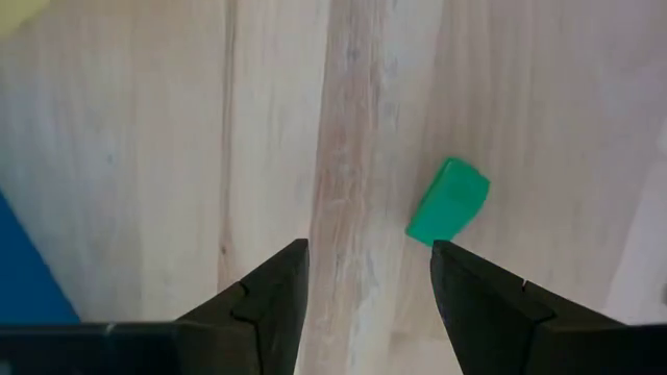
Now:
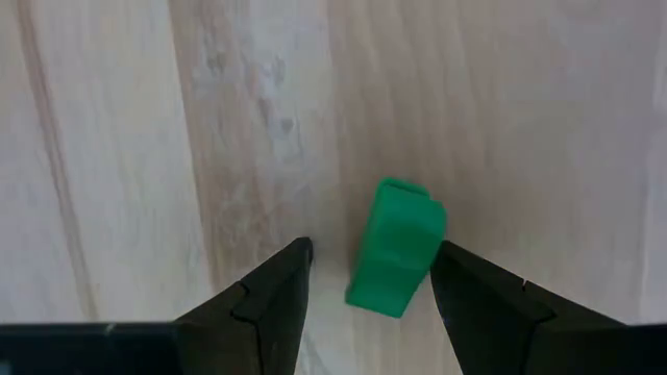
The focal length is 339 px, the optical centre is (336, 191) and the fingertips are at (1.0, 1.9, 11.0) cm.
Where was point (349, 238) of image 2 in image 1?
[414, 193]
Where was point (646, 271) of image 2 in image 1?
[626, 257]
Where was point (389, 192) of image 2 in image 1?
[451, 167]
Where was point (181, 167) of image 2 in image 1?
[312, 120]
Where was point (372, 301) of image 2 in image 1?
[424, 236]
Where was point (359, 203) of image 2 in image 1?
[428, 169]
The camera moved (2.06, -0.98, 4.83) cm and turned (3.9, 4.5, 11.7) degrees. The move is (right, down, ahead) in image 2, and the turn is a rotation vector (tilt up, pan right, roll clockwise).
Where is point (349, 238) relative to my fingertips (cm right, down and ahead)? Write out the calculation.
In image 1: (414, 193)
Lens distortion: small
With the camera's turn undone = (414, 193) rotated by (-3.9, -4.5, -11.7) degrees = (388, 203)
Shift in x = 388 − 349 = 39 px
Pixels from centre = 388 − 336 = 52 px
Depth = (focal length × move right − pixels from centre × move ahead) ÷ shift = (339 × 2.06 − 52 × 4.83) ÷ 39 = (698.34 − 251.16) ÷ 39 = 447.18 ÷ 39 = 11.5 cm
Right of the camera = (x − centre x) × depth ÷ focal length = (349 − 336) × 11.5 ÷ 339 = 0.4 cm
Down from the camera = (y − centre y) × depth ÷ focal length = (238 − 191) × 11.5 ÷ 339 = 1.6 cm
Offset = (right, down, depth) − fingertips = (0.4, 1.6, 11.5) − (1.0, 1.9, 11.0) = (-0.6, -0.3, 0.5) cm
Is that point where the fingertips would close? maybe
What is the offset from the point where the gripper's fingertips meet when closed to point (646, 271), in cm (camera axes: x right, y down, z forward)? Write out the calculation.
In image 1: (626, 257)
Lens distortion: small
With the camera's turn undone = (626, 257) rotated by (-3.9, -4.5, -11.7) degrees = (594, 221)
Shift in x = 594 − 646 = -52 px
Pixels from centre = 594 − 336 = 258 px
Depth = (focal length × move right − pixels from centre × move ahead) ÷ shift = (339 × 2.06 − 258 × 4.83) ÷ (-52) = (698.34 − 1246.14) ÷ (-52) = -547.8 ÷ (-52) = 10.5 cm
Right of the camera = (x − centre x) × depth ÷ focal length = (646 − 336) × 10.5 ÷ 339 = 9.6 cm
Down from the camera = (y − centre y) × depth ÷ focal length = (271 − 191) × 10.5 ÷ 339 = 2.5 cm
Offset = (right, down, depth) − fingertips = (9.6, 2.5, 10.5) − (1.0, 1.9, 11.0) = (8.6, 0.6, -0.5) cm
Is that point where the fingertips would close? no
